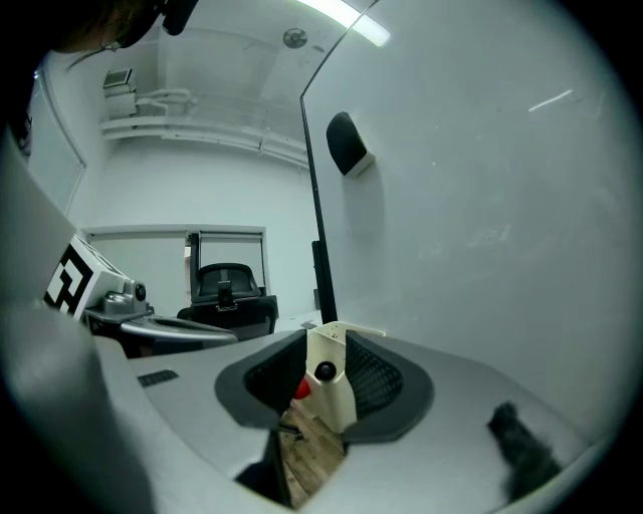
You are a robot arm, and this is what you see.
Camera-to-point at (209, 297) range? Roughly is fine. 606mm
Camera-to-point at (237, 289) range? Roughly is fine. 691mm
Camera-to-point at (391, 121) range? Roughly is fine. 150mm
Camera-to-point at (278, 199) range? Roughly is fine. 1899mm
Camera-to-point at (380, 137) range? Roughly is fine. 169mm
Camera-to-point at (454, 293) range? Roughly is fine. 115mm
